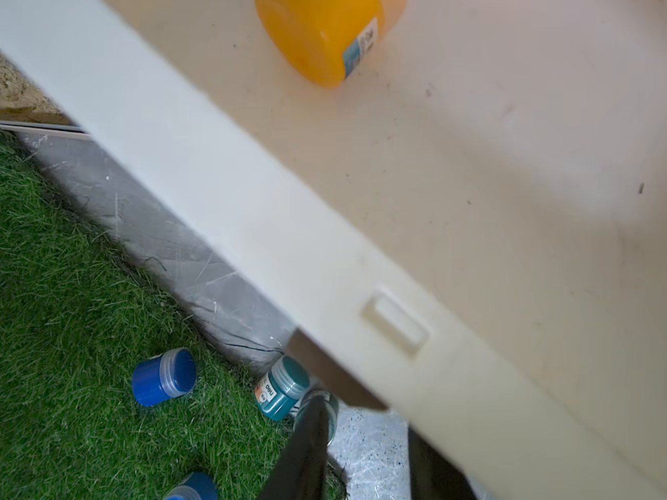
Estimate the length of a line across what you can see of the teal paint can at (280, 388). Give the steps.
True span ~ 3.4 cm
Endpoints: (265, 374), (296, 402)
Span in pixels = sqrt((296 - 265)**2 + (402 - 374)**2) = 42 px
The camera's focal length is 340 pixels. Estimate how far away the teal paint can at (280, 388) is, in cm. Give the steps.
Depth = focal length * true span / span in pixels = 340 * 3.4 / 42 = 27.5 cm
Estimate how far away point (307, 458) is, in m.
0.069
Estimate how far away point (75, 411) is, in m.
0.281
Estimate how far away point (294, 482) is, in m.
0.064
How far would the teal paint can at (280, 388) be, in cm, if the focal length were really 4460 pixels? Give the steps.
Depth = focal length * true span / span in pixels = 4460 * 3.4 / 42 = 361.0 cm
